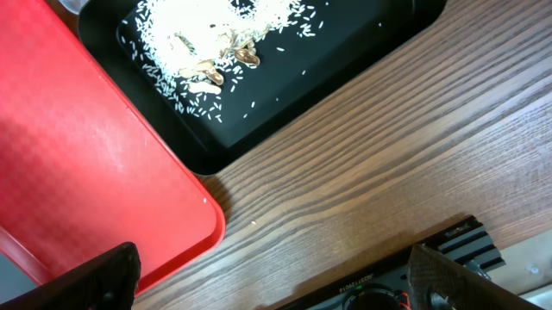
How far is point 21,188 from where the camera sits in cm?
35.5

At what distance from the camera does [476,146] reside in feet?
0.94

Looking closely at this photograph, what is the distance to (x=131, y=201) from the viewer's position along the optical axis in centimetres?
34.5

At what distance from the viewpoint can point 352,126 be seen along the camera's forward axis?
11.48 inches

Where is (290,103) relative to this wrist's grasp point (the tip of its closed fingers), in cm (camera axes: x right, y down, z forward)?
(1.8, -8.7, 19.2)

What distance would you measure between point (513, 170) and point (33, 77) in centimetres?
52.7

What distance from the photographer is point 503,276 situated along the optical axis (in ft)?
1.10

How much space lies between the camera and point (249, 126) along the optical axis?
0.30 metres

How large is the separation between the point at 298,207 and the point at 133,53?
0.24 m

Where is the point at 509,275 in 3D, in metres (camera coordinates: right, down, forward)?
(0.284, 0.145, 0.333)

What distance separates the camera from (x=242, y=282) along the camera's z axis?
0.37 m

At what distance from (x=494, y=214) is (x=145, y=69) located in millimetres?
412

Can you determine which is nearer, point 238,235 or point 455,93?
point 455,93

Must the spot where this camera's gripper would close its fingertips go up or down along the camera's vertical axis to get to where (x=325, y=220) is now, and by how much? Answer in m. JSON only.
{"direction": "down", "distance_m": 0.044}

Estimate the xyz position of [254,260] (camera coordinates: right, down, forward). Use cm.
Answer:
(-2.5, 13.7, 35.9)

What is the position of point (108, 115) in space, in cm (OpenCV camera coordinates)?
(-18.4, -4.3, 31.1)

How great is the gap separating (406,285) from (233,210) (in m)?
0.21

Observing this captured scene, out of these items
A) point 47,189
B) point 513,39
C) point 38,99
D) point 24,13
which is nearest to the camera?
point 513,39

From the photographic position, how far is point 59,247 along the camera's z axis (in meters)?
0.38

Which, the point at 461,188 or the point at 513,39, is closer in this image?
the point at 513,39

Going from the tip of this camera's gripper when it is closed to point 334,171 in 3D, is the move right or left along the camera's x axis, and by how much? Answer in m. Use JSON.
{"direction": "right", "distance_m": 0.068}

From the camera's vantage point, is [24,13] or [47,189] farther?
[47,189]

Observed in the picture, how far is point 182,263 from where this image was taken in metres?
0.35

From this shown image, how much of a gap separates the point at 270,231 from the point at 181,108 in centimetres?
17.7

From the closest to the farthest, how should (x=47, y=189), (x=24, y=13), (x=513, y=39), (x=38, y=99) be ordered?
(x=513, y=39)
(x=24, y=13)
(x=38, y=99)
(x=47, y=189)

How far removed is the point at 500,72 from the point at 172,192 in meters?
0.37

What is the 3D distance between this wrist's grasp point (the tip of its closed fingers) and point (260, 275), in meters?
0.30
